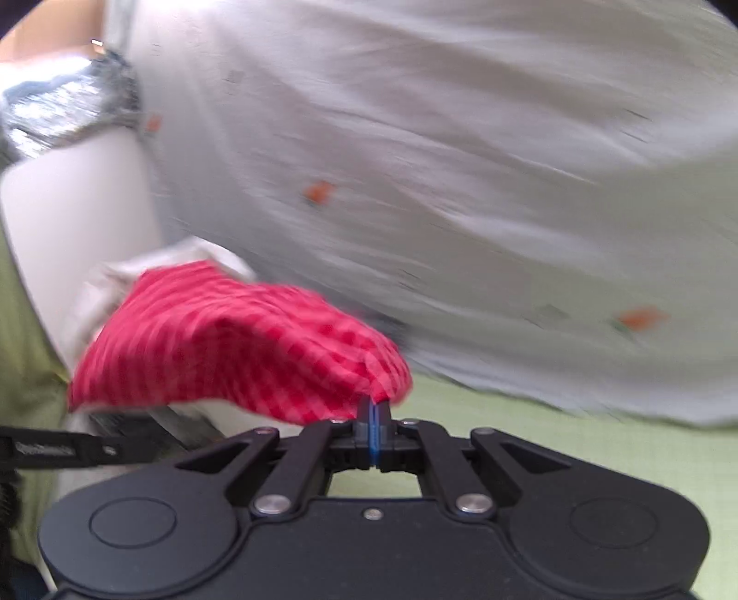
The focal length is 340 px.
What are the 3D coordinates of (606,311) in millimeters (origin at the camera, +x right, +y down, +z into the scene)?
(294, -8, 365)

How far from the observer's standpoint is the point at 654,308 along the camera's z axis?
1.053 ft

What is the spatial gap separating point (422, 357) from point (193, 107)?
0.651 metres

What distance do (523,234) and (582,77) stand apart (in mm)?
199

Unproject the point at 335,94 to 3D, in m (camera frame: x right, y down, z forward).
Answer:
(-0.056, -0.301, 0.385)

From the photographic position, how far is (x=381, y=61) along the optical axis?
0.336 meters

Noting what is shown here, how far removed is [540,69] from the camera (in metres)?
0.251

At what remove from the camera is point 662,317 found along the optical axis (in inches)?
12.58

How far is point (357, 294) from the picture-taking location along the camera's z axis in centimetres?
58.0

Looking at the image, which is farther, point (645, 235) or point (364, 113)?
point (364, 113)

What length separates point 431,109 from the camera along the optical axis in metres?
0.340

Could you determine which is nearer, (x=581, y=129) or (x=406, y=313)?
(x=581, y=129)

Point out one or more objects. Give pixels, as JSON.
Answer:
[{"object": "red cloth", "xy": [221, 342]}]

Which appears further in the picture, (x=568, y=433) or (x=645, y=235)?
(x=568, y=433)

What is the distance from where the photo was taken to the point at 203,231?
68.3 centimetres

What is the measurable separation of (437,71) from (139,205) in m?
0.703

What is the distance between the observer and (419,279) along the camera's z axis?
0.504 meters

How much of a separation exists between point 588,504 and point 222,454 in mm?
83
